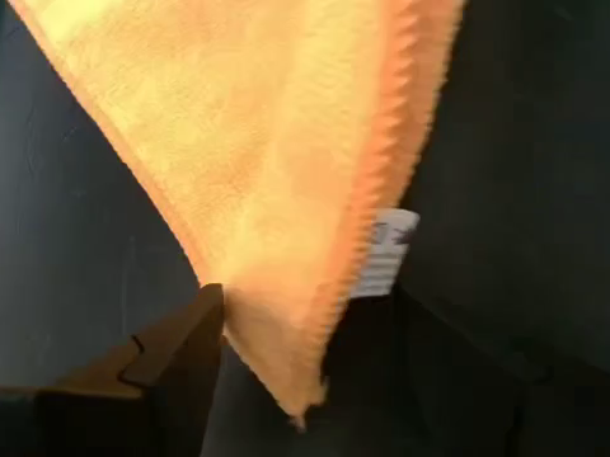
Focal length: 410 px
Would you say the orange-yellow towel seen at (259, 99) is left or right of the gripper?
Left.
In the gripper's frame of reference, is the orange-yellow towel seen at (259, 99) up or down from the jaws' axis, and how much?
Up: 5.1 cm.
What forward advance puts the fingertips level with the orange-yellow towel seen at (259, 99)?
2.8 cm.
